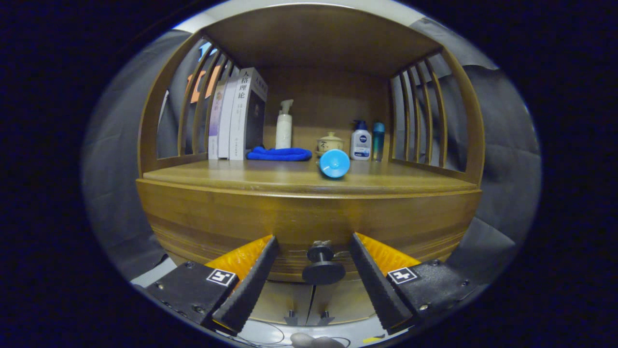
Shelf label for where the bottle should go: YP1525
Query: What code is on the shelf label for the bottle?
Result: YP1525
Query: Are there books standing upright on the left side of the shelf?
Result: Yes, there are.
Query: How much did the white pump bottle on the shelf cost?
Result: I can't tell its price from the photo.
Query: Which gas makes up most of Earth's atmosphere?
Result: Nitrogen
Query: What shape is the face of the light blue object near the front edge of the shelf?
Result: Round
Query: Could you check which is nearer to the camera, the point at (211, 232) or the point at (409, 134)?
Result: The point at (211, 232).
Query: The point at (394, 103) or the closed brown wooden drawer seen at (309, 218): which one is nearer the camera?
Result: The closed brown wooden drawer seen at (309, 218).
